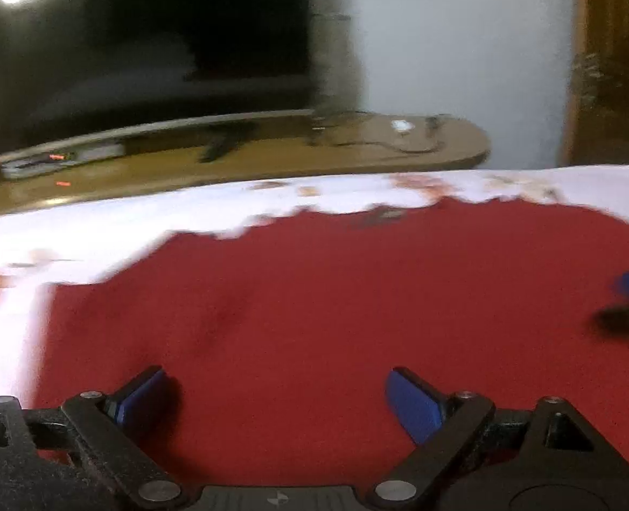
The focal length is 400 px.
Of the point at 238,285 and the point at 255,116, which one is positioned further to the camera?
the point at 255,116

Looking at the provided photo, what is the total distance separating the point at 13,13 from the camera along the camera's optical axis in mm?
511

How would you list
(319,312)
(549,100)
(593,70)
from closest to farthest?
(319,312) → (593,70) → (549,100)

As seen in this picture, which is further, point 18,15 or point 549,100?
point 549,100

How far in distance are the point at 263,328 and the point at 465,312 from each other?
0.348 feet

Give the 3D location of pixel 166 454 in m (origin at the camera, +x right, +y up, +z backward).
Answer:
(-0.052, -0.071, -0.126)

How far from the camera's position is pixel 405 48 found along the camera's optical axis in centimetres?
99.6

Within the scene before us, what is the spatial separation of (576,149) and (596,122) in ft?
0.43

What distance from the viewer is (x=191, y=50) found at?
2.186 ft

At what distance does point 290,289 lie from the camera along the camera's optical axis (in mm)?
216

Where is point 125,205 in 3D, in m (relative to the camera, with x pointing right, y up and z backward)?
(-0.167, 0.046, -0.330)

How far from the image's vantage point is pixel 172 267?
0.23m

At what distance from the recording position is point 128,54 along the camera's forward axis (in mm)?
637

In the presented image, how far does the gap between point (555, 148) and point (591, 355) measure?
1.38 metres

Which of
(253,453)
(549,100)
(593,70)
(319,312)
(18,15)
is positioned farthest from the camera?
(549,100)

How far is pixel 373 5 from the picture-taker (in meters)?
0.92

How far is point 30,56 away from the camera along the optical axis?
57.2 cm

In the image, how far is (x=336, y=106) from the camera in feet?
3.12

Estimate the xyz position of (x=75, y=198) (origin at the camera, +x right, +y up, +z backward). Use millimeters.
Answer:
(-410, 103, -609)

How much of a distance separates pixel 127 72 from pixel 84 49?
0.10 meters

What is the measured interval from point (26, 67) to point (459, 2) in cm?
110.5

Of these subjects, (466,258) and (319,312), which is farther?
(466,258)

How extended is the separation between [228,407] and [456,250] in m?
0.18
